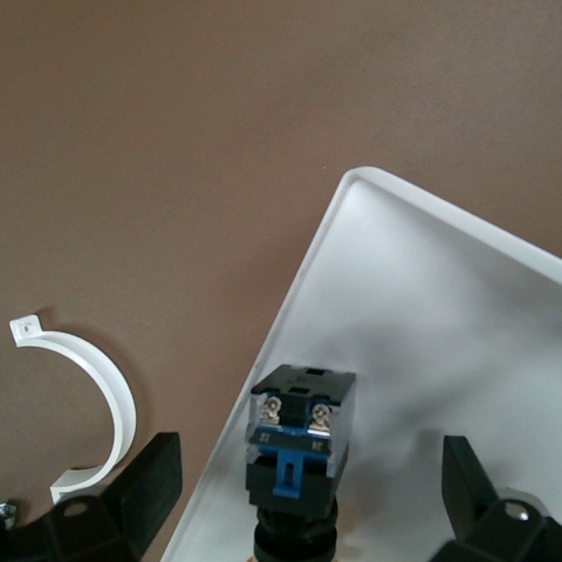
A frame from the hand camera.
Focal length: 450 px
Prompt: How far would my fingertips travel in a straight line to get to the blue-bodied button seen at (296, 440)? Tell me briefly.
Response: 2.6 centimeters, roughly.

